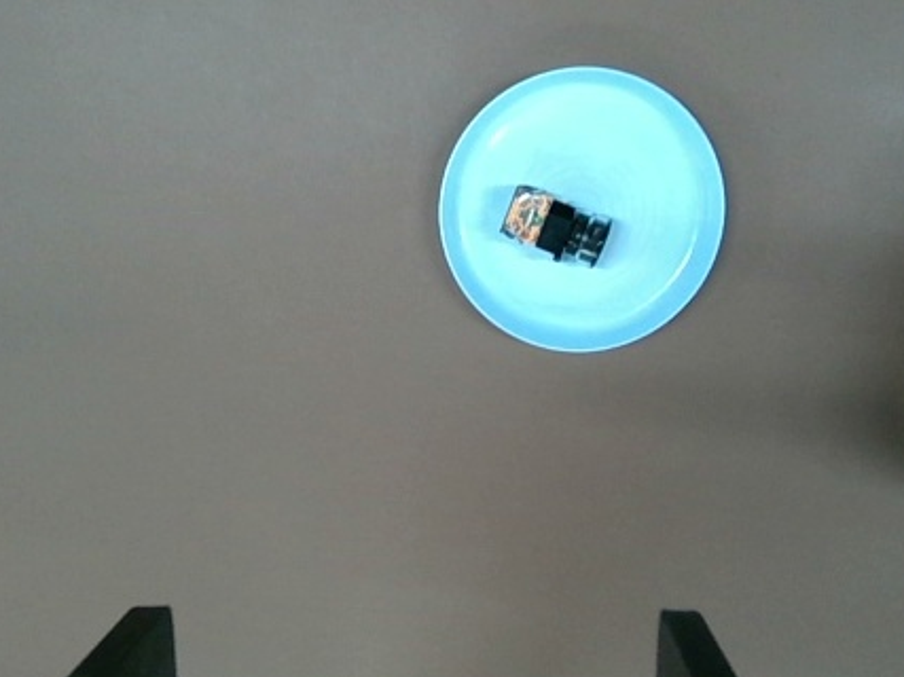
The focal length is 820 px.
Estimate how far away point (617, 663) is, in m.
0.635
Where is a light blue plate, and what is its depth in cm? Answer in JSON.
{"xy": [595, 136], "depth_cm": 53.8}
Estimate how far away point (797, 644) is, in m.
0.618
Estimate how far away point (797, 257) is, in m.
0.551
